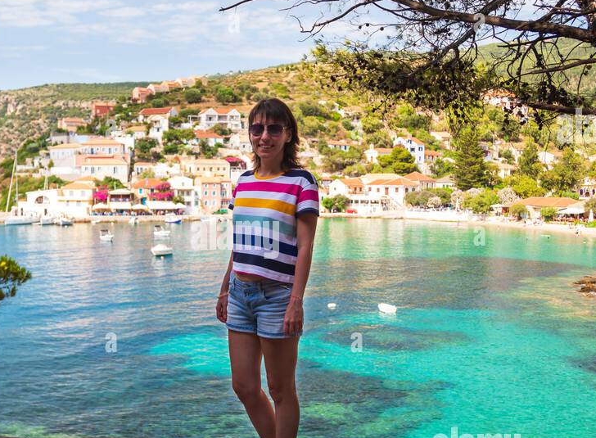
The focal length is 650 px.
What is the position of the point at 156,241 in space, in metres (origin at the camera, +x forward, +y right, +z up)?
(60.42, -13.27, -2.08)

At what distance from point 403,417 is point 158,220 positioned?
63.3 meters

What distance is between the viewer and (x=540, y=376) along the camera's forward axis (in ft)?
72.5

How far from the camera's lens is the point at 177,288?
3814 centimetres

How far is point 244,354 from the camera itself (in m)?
2.93

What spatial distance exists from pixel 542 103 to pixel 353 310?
29859 mm

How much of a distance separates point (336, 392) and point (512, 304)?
1693 centimetres

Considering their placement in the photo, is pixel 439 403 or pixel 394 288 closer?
pixel 439 403

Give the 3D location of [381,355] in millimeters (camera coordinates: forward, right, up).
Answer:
(24516, 3080, -5136)

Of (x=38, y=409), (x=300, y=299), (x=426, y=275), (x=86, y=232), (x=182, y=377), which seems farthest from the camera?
(x=86, y=232)

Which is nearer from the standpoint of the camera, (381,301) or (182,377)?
(182,377)

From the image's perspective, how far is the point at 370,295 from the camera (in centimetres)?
3677

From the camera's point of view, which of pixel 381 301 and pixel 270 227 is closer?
pixel 270 227

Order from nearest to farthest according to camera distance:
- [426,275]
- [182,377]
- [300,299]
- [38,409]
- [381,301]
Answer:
[300,299], [38,409], [182,377], [381,301], [426,275]

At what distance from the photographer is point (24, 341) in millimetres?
26124

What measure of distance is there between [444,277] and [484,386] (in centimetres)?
2132

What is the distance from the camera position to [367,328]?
2901 centimetres

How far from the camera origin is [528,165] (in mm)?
82648

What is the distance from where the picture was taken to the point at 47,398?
18.7 m

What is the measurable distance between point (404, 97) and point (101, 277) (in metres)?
40.6

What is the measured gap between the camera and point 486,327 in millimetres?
29415

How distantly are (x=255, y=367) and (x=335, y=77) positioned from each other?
7.16 feet

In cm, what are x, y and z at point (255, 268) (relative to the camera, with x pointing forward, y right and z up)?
(284, -19, -22)
